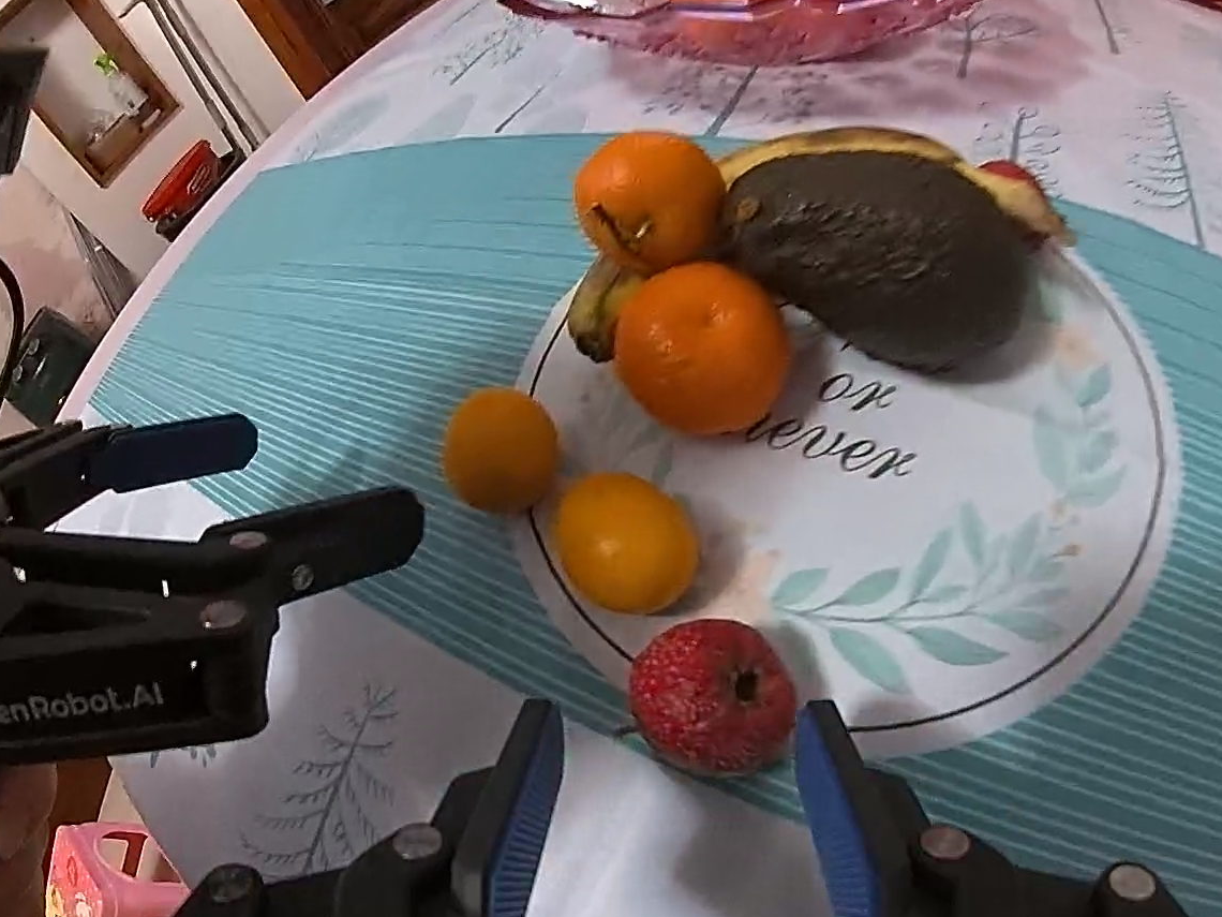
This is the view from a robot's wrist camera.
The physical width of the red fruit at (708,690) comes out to 35 millimetres.
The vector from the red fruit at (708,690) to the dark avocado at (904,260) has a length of 104 millimetres.
